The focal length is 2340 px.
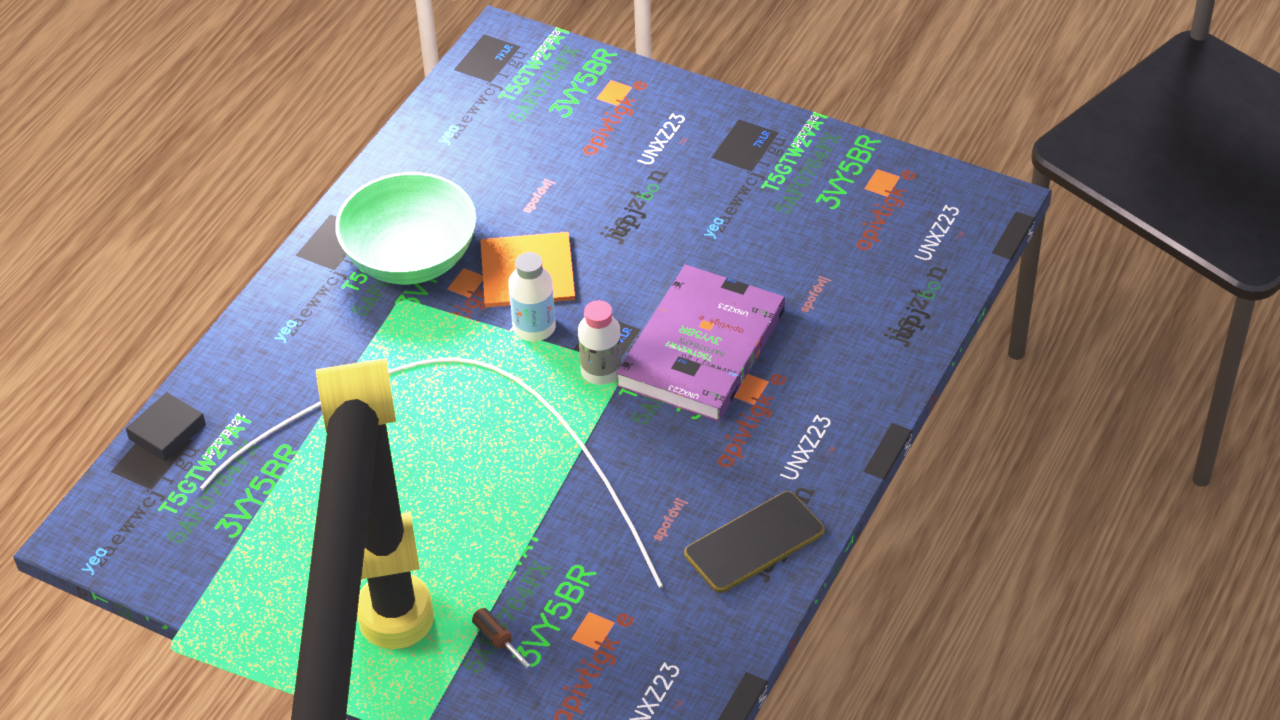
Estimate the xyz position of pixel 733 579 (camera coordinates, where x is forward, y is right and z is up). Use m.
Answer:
(2.430, 0.097, -0.228)

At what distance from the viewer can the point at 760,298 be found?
8.764 ft

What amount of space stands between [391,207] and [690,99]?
415 mm

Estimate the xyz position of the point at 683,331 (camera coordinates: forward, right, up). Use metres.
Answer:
(2.641, 0.049, 0.032)

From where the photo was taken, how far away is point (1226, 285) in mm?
3383

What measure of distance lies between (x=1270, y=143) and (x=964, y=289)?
1.060 metres

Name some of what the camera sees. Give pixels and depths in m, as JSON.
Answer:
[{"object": "phone", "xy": [754, 542], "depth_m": 2.461}, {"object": "tile", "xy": [504, 265], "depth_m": 2.740}]

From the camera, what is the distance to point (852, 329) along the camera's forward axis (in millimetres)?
2668

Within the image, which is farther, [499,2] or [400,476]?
[499,2]

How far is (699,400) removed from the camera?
2572 mm

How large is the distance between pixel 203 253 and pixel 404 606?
6.121ft

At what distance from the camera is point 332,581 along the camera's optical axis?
6.450 feet

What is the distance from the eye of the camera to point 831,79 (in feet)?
14.314

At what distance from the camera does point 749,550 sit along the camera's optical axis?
8.051 ft

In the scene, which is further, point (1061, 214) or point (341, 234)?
point (1061, 214)

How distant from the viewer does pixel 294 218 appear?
4155mm

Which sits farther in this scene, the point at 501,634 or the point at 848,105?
the point at 848,105

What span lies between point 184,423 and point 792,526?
26.67 inches
